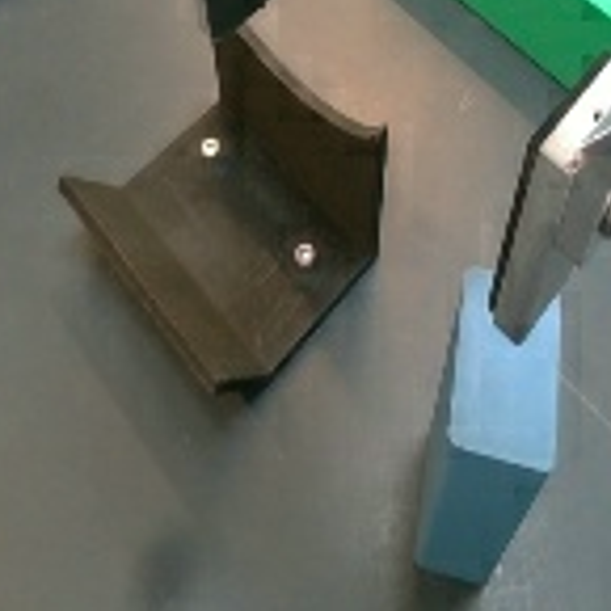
Query: I need to know if the point at (x=52, y=452) is closer than 650 mm to the camera.
(A) Yes
(B) No
Result: (A)
Query: I need to know if the point at (x=82, y=431) is closer than 610 mm to the camera.
(A) Yes
(B) No
Result: (A)
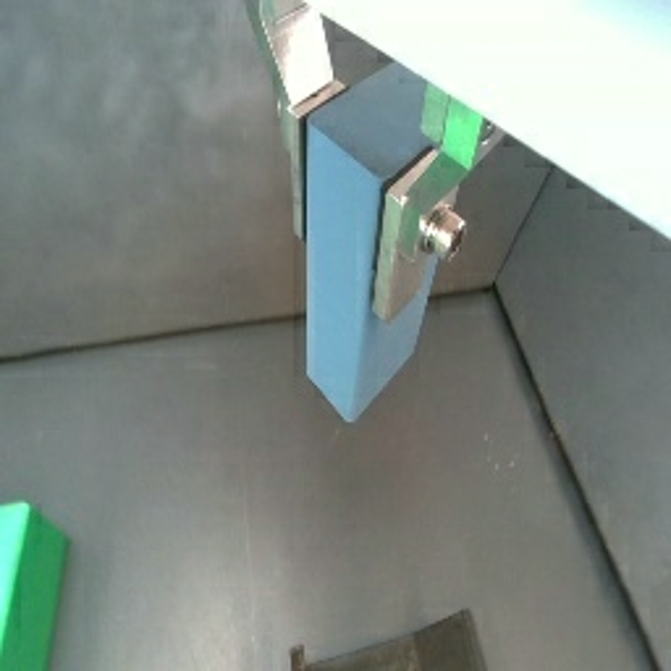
Query: I need to know if the point at (x=24, y=158) is closer than 450 mm to the camera.
(A) Yes
(B) No
Result: (A)
Query: I need to know if the point at (x=386, y=90) is closer than 60 mm to the camera.
(A) No
(B) Yes
Result: (A)
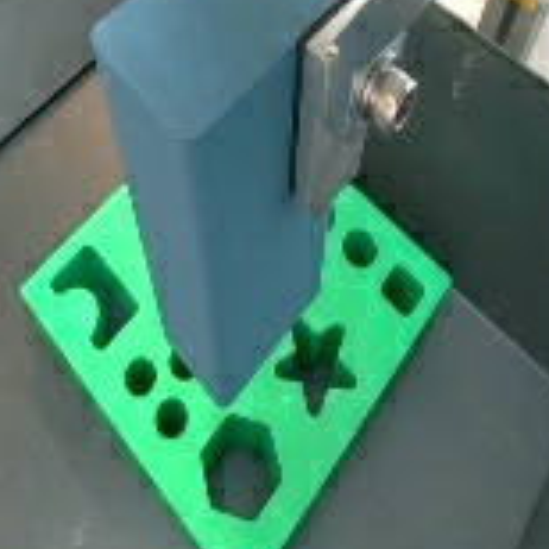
Query: I need to know if the point at (x=532, y=83) is closer than 500 mm to the camera.
(A) No
(B) Yes
Result: (B)
Query: I need to know if the point at (x=208, y=222) is closer than 250 mm to the camera.
(A) Yes
(B) No
Result: (A)
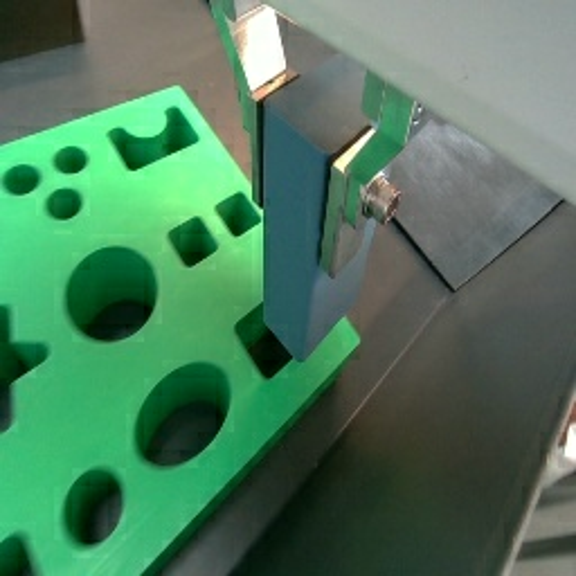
Query: I need to know if the point at (x=327, y=93) is closer than 60 mm to the camera.
(A) No
(B) Yes
Result: (A)
Query: I need to know if the point at (x=446, y=30) is closer than 100 mm to the camera.
(A) Yes
(B) No
Result: (A)
